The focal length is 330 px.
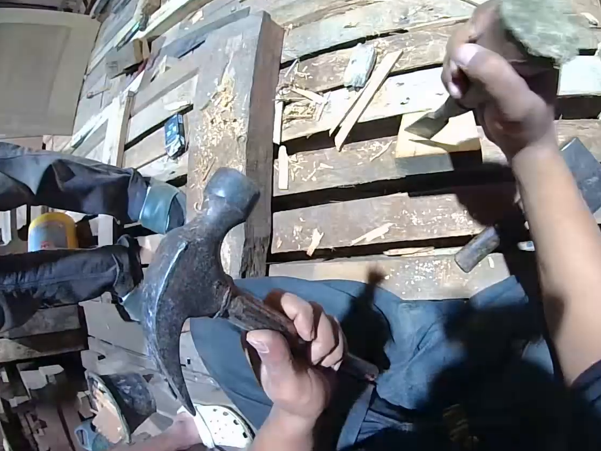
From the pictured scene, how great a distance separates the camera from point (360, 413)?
0.40 m

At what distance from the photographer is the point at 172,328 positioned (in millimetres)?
145

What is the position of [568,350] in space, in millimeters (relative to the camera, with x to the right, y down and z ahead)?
(236, 113, 208)

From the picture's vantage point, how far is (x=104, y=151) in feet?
3.01

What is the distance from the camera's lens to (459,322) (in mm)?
398

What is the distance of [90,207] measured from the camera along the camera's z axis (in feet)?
1.91

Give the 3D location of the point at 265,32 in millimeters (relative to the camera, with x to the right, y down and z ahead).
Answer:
(-82, -346, 526)

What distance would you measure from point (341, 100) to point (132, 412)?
0.99 metres

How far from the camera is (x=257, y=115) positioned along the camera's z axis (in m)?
0.56

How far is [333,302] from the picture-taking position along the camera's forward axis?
0.48 metres

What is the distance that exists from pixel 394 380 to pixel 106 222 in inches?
35.60

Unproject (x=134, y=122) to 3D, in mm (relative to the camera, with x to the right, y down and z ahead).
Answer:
(-505, -301, 856)

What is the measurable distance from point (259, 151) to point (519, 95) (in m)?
0.46

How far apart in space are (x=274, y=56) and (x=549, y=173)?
1.735 feet

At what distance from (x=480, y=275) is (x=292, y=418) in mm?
337

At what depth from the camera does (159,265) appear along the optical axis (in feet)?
0.47

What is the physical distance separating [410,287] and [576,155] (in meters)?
0.32

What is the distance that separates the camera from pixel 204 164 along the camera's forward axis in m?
0.57
